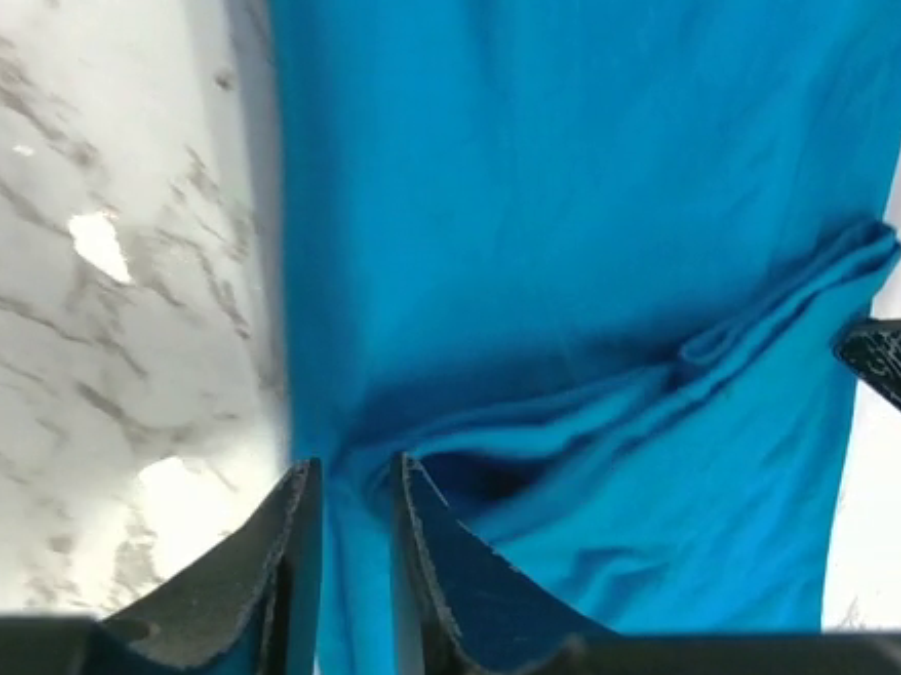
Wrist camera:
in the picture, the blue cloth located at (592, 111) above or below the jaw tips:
above
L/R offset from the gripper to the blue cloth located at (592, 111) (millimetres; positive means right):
54
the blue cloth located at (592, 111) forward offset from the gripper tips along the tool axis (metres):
0.081
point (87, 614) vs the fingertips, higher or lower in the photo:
lower
